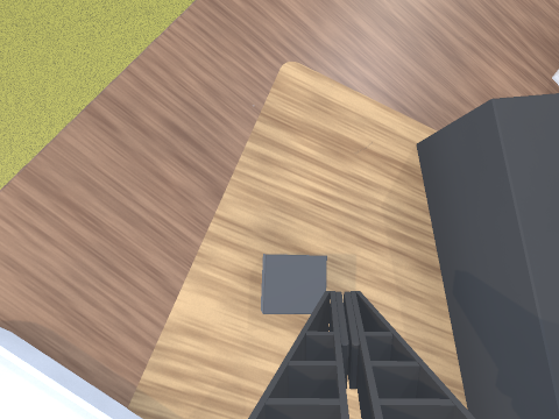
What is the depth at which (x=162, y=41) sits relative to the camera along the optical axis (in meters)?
0.210

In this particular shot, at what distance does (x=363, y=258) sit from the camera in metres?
0.208

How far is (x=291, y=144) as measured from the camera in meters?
0.211

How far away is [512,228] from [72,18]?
109.5 cm

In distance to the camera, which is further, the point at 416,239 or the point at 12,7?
the point at 12,7

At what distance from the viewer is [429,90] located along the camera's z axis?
227mm

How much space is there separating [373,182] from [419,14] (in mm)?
123

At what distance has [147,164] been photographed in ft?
0.659

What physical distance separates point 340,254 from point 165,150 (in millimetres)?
115

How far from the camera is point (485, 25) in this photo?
239 millimetres

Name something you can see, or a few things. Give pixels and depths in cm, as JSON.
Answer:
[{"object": "block", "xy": [292, 283], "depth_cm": 18.4}]

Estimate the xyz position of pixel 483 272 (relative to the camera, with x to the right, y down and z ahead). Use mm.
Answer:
(105, 33, 173)

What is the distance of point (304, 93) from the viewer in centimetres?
21.6

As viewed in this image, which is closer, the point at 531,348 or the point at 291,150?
the point at 531,348

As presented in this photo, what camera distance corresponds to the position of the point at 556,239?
0.481ft

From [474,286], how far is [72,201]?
0.216 meters

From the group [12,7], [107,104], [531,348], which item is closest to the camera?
[531,348]

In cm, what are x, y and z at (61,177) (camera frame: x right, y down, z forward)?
(-11.2, -1.7, 19.5)
